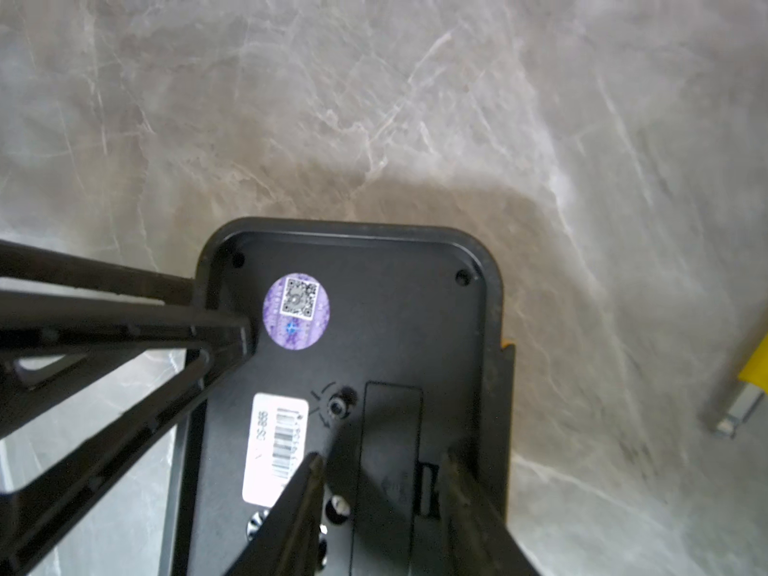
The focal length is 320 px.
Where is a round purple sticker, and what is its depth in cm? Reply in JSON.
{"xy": [295, 306], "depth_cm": 10.6}
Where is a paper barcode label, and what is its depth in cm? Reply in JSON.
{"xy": [280, 413], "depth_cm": 10.5}
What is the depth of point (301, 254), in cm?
10.7
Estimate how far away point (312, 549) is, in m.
0.084
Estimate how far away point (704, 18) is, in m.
0.128
